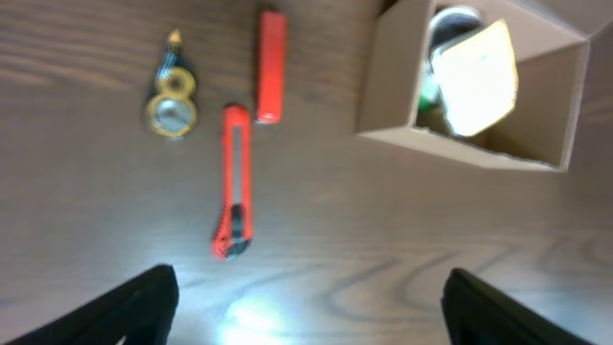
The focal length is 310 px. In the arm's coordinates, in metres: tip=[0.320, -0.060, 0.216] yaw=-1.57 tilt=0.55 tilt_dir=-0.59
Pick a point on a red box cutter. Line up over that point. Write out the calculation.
Red box cutter: pixel (235, 231)
Going straight down, the gripper lands at: (234, 205)
Gap right in the picture ≈ 0.001 m
Gap up in the picture ≈ -0.025 m
Picture right, in the arm's axes = (cos(yaw), sin(yaw)) = (cos(-1.57), sin(-1.57)) = (0.001, -1.000)
Picture up, in the arm's axes = (-sin(yaw), cos(yaw)) = (1.000, 0.001)
Move = gap right × picture right + gap up × picture up = 0.001 × (0.001, -1.000) + (-0.025) × (1.000, 0.001) = (-0.025, -0.001) m
Target = tip + move = (0.320, -0.060) + (-0.025, -0.001) = (0.295, -0.061) m
Length of the move = √((-0.025)² + (-0.001)²) = 0.025 m
Already lined up (within 0.02 m)? 0.025 ≥ 0.02, so no
